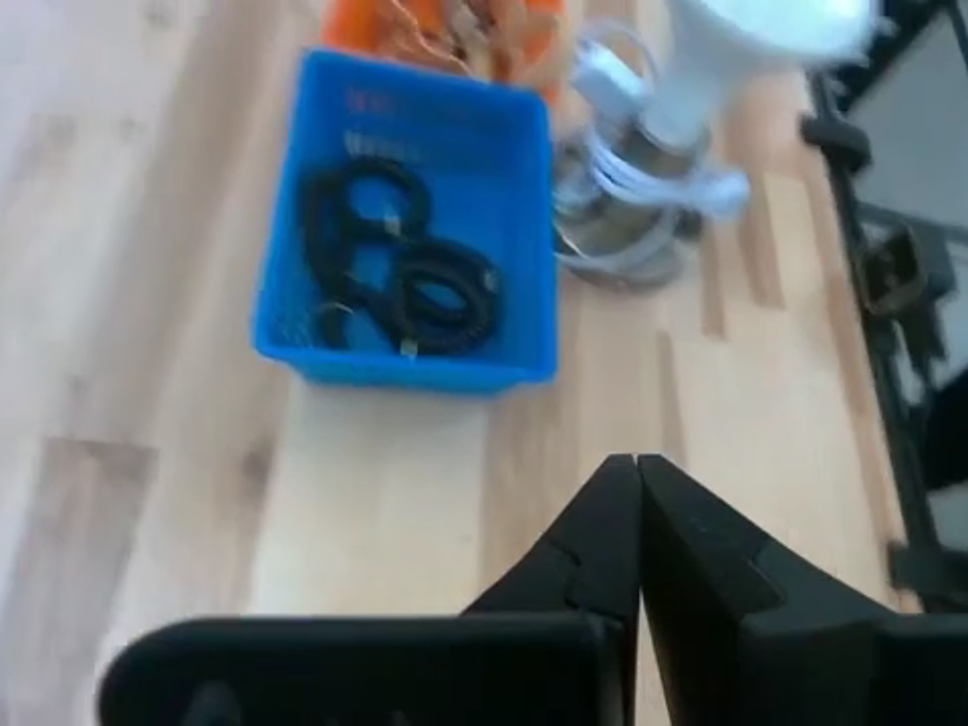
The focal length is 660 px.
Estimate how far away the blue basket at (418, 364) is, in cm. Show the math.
Physical size: about 11.5 cm
Edge pixels: (274, 207), (556, 260)
Size in pixels = sqrt((556 - 274)^2 + (260 - 207)^2) = 287 px
Depth = focal length * physical size / size in pixels = 660 * 11.5 / 287 = 26.4 cm
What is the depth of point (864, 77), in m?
0.742
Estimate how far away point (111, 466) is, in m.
0.253
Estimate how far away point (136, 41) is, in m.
0.335
